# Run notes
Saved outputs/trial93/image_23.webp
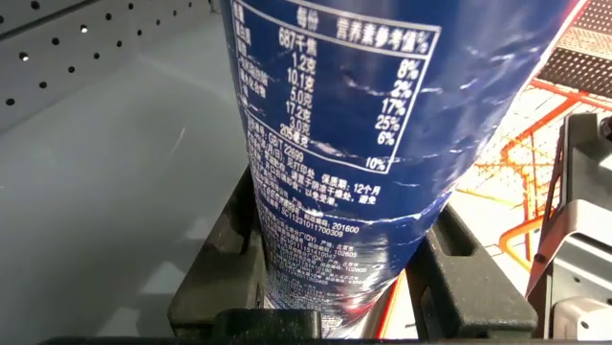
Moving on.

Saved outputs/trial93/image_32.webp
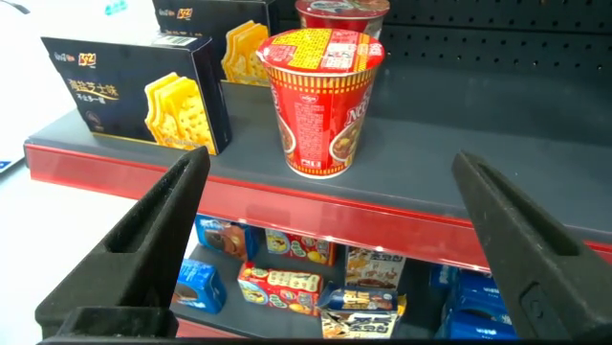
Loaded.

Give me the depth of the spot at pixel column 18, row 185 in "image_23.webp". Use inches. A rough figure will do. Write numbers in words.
seven inches
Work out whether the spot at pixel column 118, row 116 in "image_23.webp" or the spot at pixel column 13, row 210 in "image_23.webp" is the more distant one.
the spot at pixel column 118, row 116 in "image_23.webp"
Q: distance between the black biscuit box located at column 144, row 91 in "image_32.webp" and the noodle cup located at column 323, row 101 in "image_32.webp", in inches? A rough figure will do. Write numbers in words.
seven inches
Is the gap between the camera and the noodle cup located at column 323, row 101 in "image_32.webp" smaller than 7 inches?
no
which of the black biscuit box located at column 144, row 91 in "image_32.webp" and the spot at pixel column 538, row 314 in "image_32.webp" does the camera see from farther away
the black biscuit box located at column 144, row 91 in "image_32.webp"
